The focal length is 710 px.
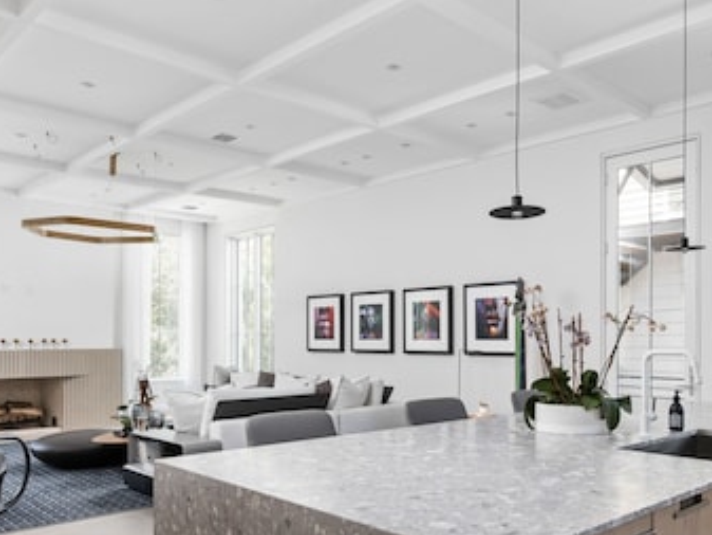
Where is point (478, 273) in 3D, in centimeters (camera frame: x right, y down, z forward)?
(126, 7, 713)

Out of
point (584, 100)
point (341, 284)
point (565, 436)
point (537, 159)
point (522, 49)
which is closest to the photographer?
point (565, 436)

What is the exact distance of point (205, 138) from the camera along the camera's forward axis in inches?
278

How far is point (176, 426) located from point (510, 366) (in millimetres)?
3068

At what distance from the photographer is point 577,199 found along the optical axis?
623 centimetres

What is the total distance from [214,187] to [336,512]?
7574 mm

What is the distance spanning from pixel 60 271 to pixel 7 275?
617mm

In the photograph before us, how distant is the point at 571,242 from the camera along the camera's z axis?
6261 mm

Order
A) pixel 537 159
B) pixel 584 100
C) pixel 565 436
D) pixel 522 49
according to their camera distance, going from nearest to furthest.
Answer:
pixel 565 436
pixel 522 49
pixel 584 100
pixel 537 159

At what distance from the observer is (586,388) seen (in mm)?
2734

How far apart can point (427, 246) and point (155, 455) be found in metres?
3.52

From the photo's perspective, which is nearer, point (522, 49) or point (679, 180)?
point (522, 49)

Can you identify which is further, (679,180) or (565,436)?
(679,180)

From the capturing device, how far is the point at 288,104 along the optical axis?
5.90 meters

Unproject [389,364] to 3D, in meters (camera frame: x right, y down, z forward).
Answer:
(0.40, 1.12, 8.07)

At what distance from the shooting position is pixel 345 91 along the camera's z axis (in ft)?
18.5

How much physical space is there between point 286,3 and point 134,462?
155 inches

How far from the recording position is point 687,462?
204 cm

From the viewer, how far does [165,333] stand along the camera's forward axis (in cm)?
1088

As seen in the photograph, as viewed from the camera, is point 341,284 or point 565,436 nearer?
point 565,436

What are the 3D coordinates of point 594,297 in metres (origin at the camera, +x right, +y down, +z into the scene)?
(2.09, 0.26, 6.00)

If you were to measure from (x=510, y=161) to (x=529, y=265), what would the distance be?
3.48 ft

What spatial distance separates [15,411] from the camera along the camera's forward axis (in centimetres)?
945
